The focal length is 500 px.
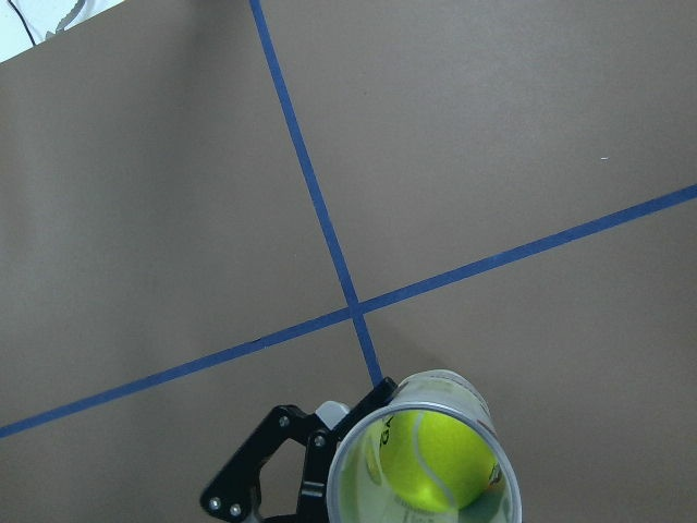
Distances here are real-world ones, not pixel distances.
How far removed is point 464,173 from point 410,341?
150 mm

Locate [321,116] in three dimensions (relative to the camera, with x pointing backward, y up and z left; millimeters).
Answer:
(-469, 134, 25)

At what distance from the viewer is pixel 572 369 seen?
38.6 centimetres

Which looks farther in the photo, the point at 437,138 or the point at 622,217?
the point at 437,138

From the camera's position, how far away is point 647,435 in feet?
1.21

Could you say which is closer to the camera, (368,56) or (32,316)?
(368,56)

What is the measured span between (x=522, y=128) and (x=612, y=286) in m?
0.15

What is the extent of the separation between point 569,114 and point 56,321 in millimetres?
514

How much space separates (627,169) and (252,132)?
1.083ft

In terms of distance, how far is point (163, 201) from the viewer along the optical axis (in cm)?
49.3

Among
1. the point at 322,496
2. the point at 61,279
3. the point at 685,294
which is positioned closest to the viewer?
the point at 322,496

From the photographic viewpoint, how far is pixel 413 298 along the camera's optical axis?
42.3 centimetres

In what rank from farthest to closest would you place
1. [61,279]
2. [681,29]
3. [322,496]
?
[61,279]
[681,29]
[322,496]

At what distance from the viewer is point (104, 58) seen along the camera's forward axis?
1.766 feet

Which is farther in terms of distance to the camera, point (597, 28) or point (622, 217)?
point (597, 28)

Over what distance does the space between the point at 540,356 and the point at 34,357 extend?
0.47 meters

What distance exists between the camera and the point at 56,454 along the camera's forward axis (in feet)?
1.55

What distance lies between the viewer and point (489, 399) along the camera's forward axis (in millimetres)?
395

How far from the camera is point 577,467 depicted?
1.228 feet

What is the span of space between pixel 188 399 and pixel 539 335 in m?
0.31

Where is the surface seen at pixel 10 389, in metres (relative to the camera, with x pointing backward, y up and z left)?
(-0.497, -0.129, 0.336)

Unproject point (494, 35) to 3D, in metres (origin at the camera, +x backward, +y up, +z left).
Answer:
(-0.444, 0.198, -0.129)

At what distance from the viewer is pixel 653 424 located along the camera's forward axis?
1.206 feet
